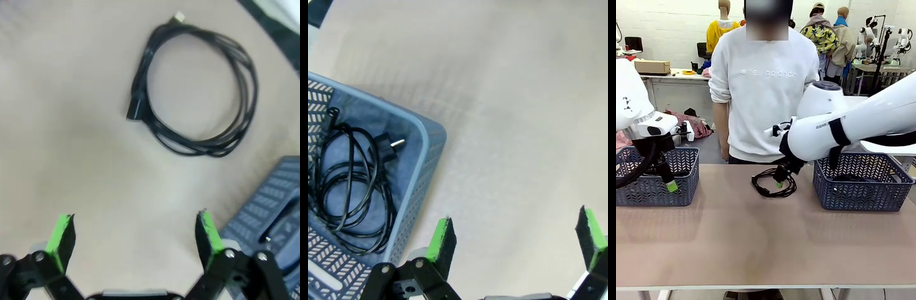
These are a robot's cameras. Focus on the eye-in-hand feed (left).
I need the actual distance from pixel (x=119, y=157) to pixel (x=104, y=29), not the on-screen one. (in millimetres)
That's roughly 166 millimetres.
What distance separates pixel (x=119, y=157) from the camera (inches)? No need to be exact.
Looks like 11 inches.
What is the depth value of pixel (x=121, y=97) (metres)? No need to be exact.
Roughly 0.27 metres.
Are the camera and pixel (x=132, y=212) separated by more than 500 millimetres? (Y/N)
N
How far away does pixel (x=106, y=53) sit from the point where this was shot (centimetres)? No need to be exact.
Depth: 26 centimetres.
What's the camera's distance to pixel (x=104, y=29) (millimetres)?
Somewhere near 258 millimetres.
